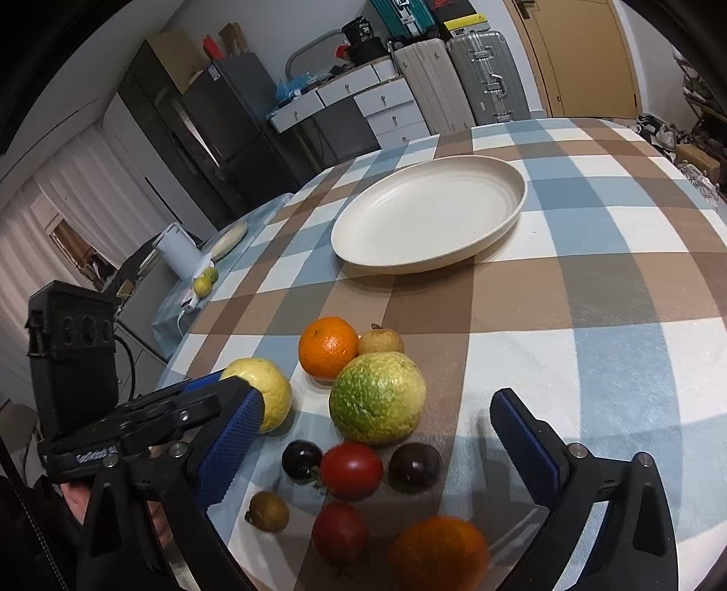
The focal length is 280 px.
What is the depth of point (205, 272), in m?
0.70
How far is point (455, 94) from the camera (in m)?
1.23
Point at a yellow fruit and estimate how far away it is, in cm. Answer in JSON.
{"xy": [258, 372], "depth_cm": 15.2}
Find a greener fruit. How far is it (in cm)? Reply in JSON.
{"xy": [377, 398], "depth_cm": 12.1}
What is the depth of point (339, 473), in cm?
11.8
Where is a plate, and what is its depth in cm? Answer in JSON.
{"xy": [432, 214], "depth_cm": 26.9}
